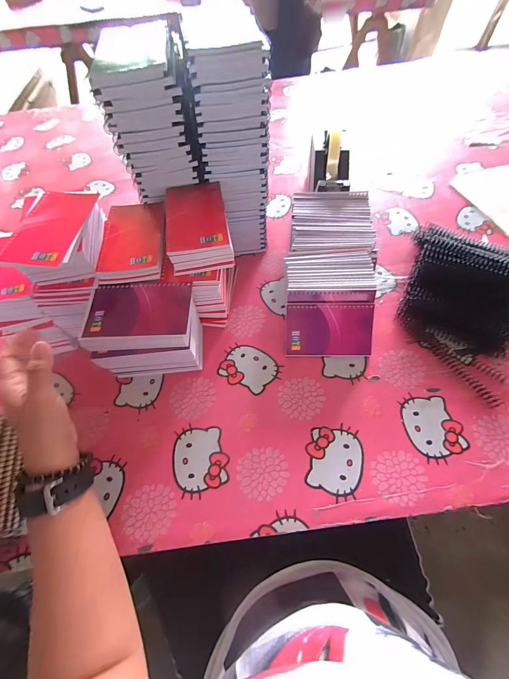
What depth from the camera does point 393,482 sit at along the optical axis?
333 millimetres

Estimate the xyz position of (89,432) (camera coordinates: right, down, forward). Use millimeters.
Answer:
(-238, 134, 378)

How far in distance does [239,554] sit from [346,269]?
1.731 ft

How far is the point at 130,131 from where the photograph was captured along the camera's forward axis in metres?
0.326

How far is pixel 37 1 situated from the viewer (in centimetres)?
146.9

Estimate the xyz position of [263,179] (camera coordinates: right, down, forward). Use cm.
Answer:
(1.4, -24.4, 40.1)

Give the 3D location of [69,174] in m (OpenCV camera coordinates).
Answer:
(-0.482, -0.431, 0.683)

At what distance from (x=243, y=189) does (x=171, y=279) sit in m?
0.189

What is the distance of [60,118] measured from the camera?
821mm

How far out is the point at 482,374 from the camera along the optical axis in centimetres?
37.9

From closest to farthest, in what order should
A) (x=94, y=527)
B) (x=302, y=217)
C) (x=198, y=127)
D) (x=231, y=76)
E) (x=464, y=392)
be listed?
(x=94, y=527), (x=231, y=76), (x=198, y=127), (x=464, y=392), (x=302, y=217)

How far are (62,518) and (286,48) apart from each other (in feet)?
5.777

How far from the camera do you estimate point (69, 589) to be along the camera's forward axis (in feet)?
0.779

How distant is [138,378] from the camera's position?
16.28 inches

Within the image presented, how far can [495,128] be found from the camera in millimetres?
666

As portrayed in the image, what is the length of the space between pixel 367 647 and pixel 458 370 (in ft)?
1.111

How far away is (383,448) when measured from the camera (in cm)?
35.1

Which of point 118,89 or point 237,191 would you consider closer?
point 118,89

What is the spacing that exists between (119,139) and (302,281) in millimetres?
303

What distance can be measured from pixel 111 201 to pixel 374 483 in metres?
0.754

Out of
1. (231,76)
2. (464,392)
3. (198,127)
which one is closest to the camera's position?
(231,76)

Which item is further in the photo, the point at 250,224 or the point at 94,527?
the point at 250,224

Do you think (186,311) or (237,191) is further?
(237,191)
